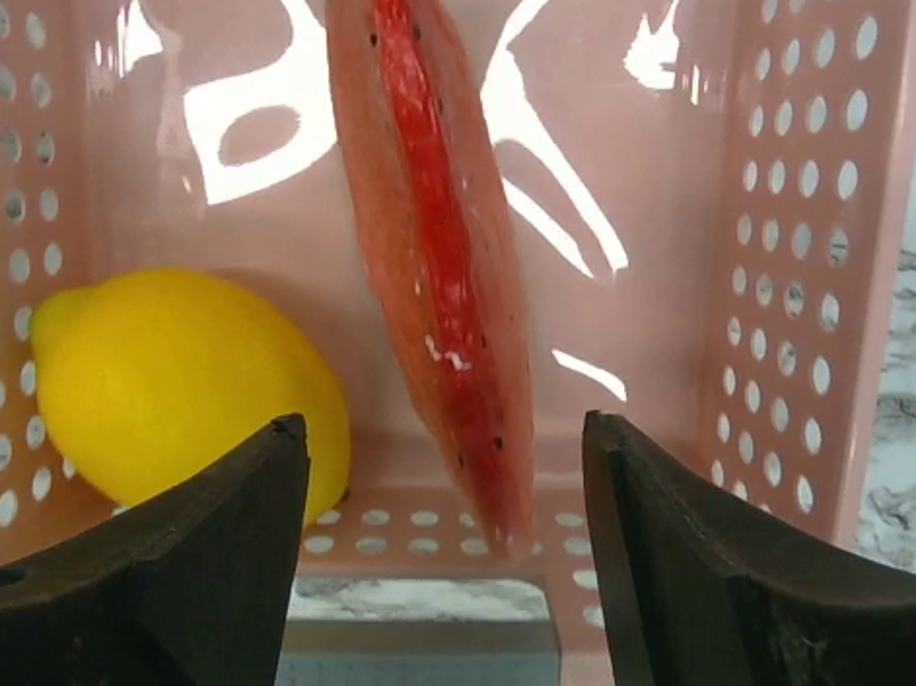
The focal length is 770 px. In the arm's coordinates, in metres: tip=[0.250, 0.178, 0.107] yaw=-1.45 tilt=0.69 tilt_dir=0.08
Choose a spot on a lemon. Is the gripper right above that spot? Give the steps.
Lemon: pixel (172, 389)
Where the gripper would land: (450, 391)
Error right in the image ≈ -0.065 m
Error up in the image ≈ 0.003 m
Image right, in the arm's axes = (cos(yaw), sin(yaw)) = (cos(-1.45), sin(-1.45)) = (0.121, -0.993)
Image up, in the arm's axes = (-sin(yaw), cos(yaw)) = (0.993, 0.121)
Move = error right × image right + error up × image up = -0.065 × (0.121, -0.993) + 0.003 × (0.993, 0.121) = (-0.005, 0.065) m
Goal = tip + move = (0.250, 0.178) + (-0.005, 0.065) = (0.245, 0.243) m
Length of the move = √((-0.005)² + 0.065²) = 0.065 m
Lined up (within 0.02 m)? 0.065 ≥ 0.02, so no
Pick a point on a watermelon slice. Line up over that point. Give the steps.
Watermelon slice: pixel (432, 253)
Where the gripper would land: (450, 391)
Error right in the image ≈ -0.003 m
Error up in the image ≈ 0.033 m
Image right, in the arm's axes = (cos(yaw), sin(yaw)) = (cos(-1.45), sin(-1.45)) = (0.121, -0.993)
Image up, in the arm's axes = (-sin(yaw), cos(yaw)) = (0.993, 0.121)
Move = error right × image right + error up × image up = -0.003 × (0.121, -0.993) + 0.033 × (0.993, 0.121) = (0.032, 0.007) m
Goal = tip + move = (0.250, 0.178) + (0.032, 0.007) = (0.282, 0.185) m
Length of the move = √(0.032² + 0.007²) = 0.033 m
Lined up before the move (within 0.02 m)? 0.033 ≥ 0.02, so no
